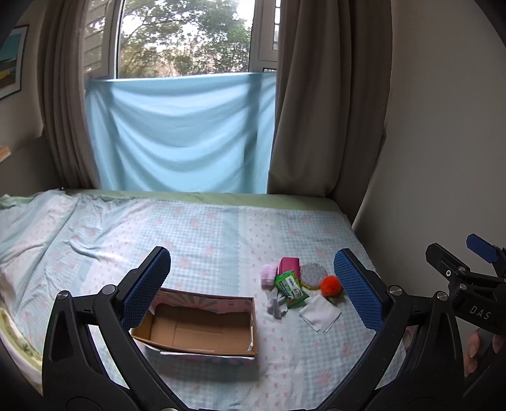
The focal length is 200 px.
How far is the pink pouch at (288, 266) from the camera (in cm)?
67.0
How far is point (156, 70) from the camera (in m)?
0.872
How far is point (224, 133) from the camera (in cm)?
109.3
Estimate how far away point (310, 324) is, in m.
0.484
